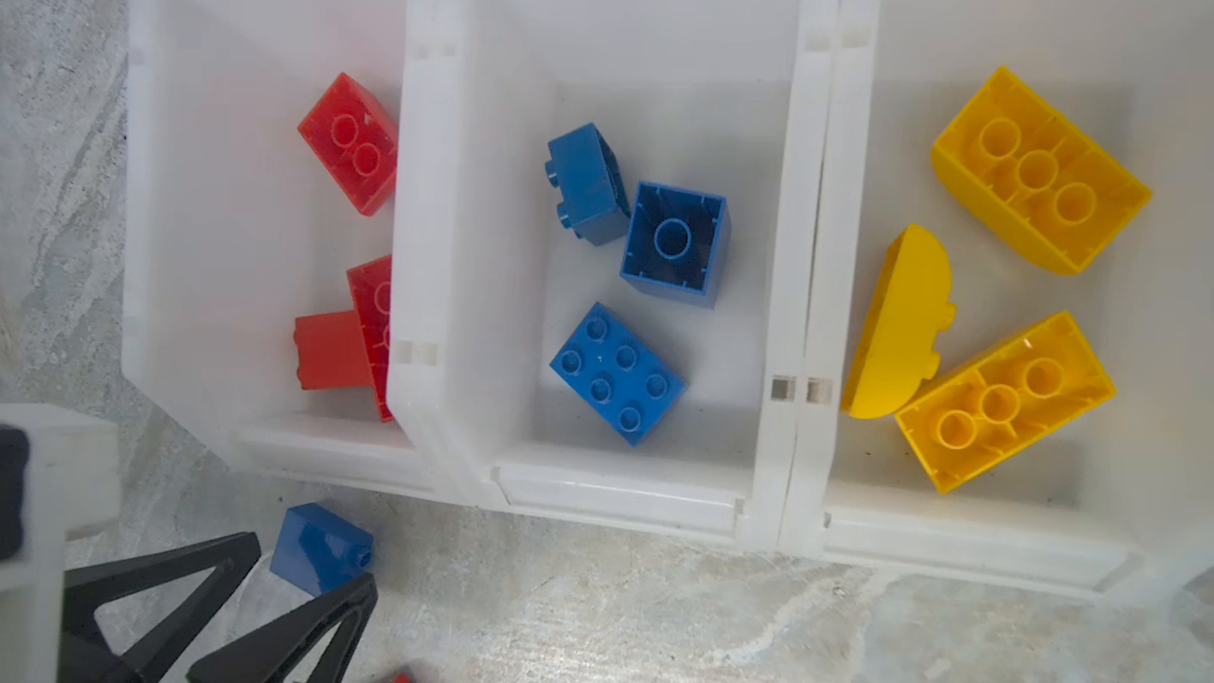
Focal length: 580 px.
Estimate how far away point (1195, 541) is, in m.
0.160
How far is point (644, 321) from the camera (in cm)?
24.9
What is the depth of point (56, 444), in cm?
14.2
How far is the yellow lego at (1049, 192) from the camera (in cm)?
19.0
